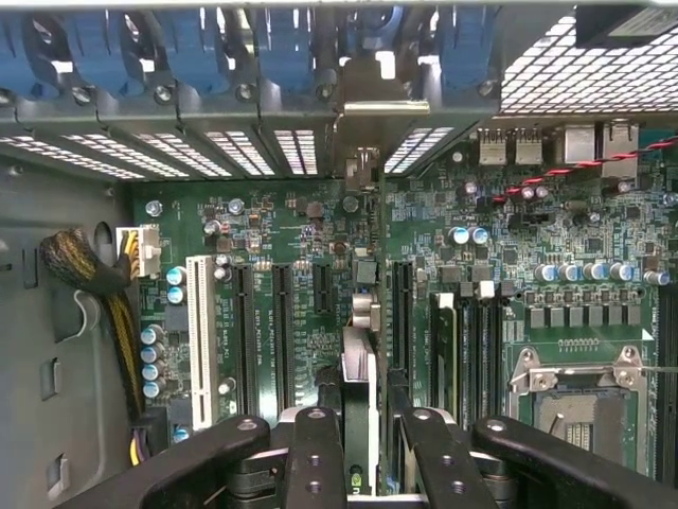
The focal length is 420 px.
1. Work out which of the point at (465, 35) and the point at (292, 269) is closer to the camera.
the point at (465, 35)
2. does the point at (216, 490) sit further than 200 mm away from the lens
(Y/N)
N
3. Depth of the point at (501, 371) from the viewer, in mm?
roughly 221 mm
